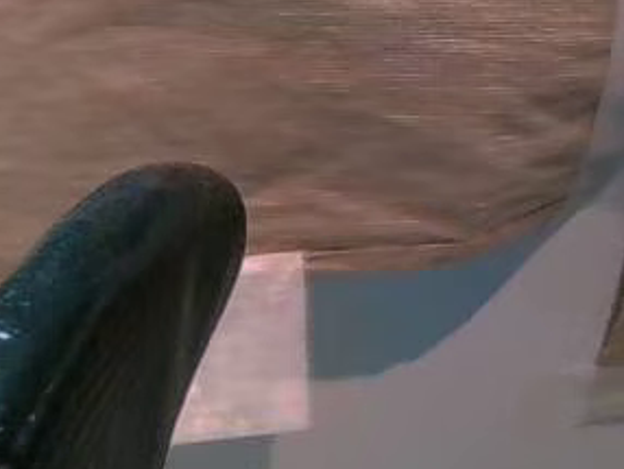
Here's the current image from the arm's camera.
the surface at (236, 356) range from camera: 0.287 m
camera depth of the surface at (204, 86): 0.260 m
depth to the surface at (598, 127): 0.288 m
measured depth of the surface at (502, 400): 0.392 m
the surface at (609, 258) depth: 0.348 m
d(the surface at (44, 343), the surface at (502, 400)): 0.346 m
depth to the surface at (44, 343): 0.069 m
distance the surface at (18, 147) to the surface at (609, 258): 0.226 m
